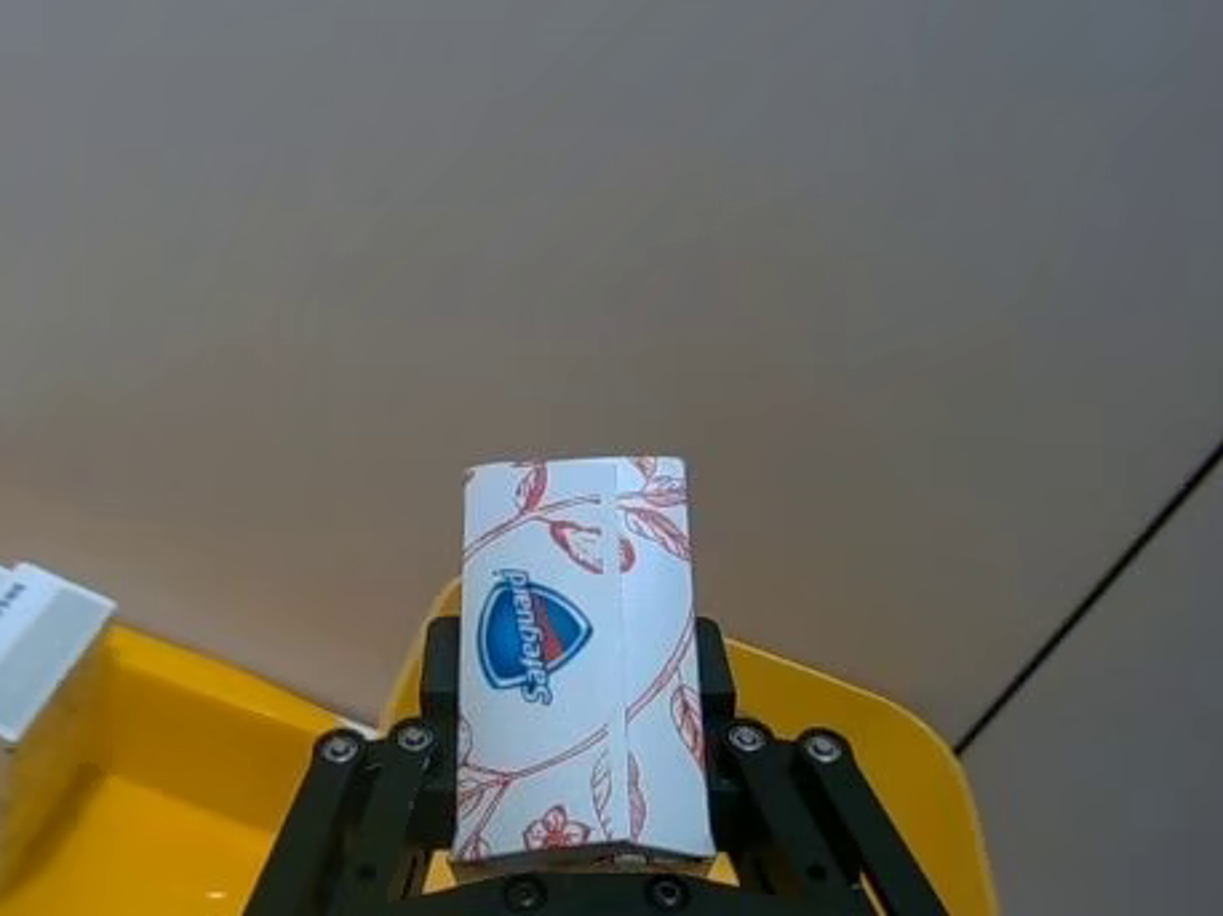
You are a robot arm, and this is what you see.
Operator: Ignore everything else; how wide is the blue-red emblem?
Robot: 0.014 meters
